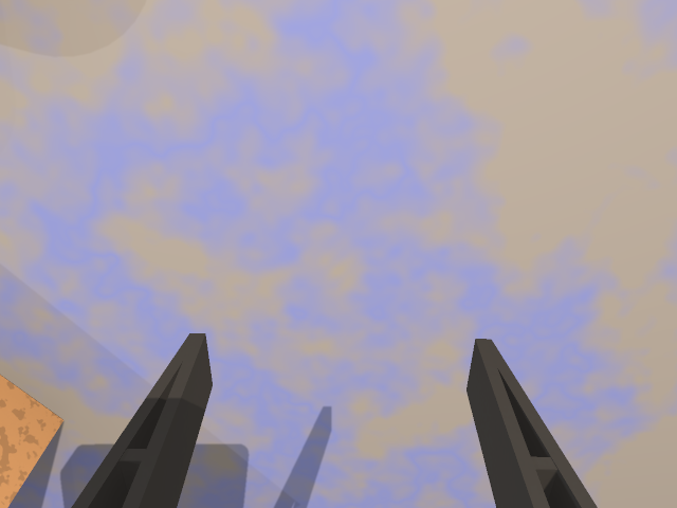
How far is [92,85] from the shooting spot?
16.0 centimetres

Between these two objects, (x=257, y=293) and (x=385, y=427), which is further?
(x=385, y=427)

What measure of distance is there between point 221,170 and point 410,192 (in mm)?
61

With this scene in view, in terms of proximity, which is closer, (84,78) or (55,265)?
(84,78)

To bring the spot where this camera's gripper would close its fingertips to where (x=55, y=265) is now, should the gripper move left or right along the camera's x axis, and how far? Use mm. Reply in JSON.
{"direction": "left", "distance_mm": 101}

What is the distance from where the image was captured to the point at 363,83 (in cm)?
15.7

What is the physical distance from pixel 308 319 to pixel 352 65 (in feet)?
0.300

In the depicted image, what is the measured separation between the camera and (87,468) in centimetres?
24.4

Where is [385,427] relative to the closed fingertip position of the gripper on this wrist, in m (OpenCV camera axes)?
(0.019, 0.050, 0.114)

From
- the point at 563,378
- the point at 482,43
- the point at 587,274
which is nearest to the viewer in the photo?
the point at 482,43

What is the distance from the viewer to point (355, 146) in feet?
0.545

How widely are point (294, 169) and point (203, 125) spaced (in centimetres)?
3.1

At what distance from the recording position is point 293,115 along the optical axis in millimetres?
162

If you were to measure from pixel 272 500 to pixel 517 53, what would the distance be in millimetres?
214

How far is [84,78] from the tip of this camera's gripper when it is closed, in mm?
117

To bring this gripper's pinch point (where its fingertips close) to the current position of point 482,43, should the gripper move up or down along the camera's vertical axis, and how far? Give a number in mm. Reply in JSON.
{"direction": "up", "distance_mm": 81}

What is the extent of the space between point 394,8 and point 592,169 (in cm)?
7.9

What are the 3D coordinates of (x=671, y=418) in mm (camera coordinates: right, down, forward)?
(134, 66, 216)

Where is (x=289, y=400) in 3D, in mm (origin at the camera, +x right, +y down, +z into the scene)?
(-20, 60, 219)

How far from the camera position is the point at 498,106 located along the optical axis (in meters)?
0.159

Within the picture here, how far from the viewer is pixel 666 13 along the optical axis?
145 mm

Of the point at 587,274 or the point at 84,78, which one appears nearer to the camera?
the point at 84,78

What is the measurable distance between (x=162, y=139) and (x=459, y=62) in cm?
9.3

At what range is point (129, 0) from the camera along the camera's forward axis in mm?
148

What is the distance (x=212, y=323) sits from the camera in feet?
0.661

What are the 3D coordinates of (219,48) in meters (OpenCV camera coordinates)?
(-0.034, -0.059, 0.154)

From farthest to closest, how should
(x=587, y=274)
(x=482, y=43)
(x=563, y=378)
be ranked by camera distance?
(x=563, y=378), (x=587, y=274), (x=482, y=43)
